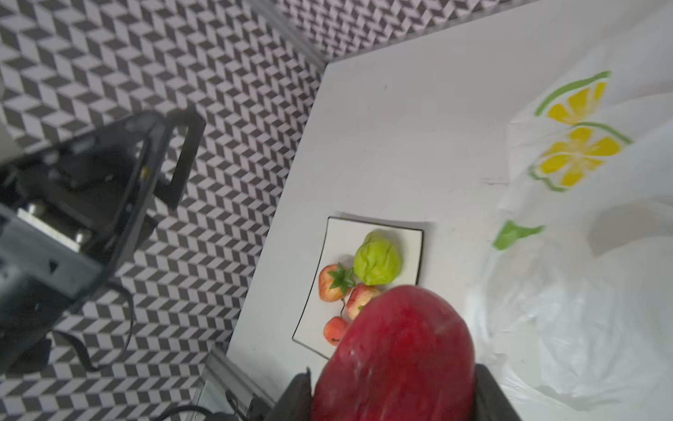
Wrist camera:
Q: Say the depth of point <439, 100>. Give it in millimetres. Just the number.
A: 494
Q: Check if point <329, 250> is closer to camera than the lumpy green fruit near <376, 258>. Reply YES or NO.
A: NO.
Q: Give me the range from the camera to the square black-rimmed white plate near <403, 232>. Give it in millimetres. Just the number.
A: 465
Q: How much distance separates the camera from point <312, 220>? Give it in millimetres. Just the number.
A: 616
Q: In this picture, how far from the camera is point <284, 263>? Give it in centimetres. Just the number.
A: 63.9
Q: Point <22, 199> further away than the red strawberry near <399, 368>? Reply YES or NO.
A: YES.
